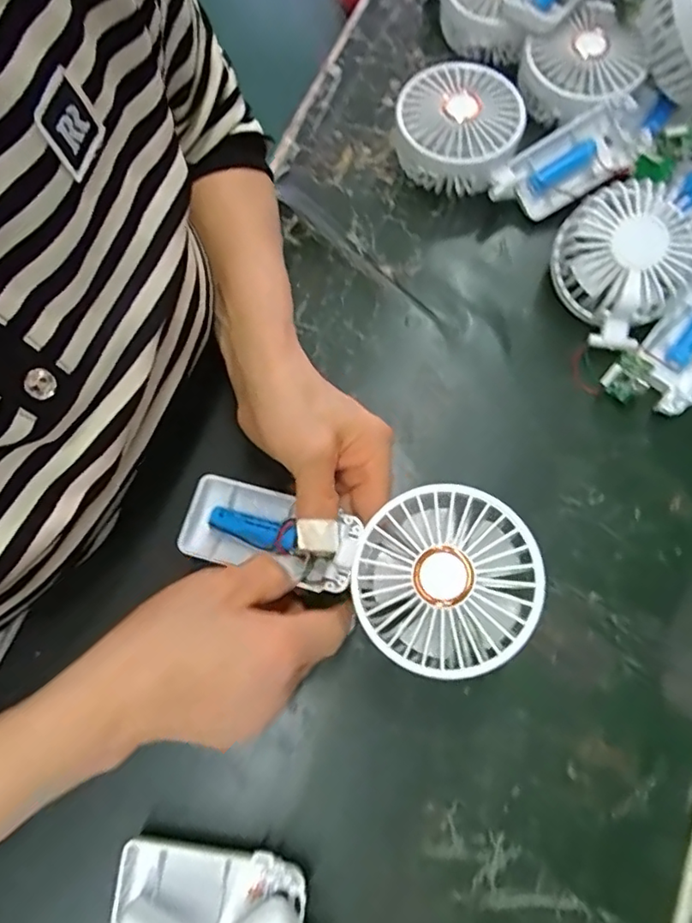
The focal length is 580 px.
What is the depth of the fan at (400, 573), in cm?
29.1
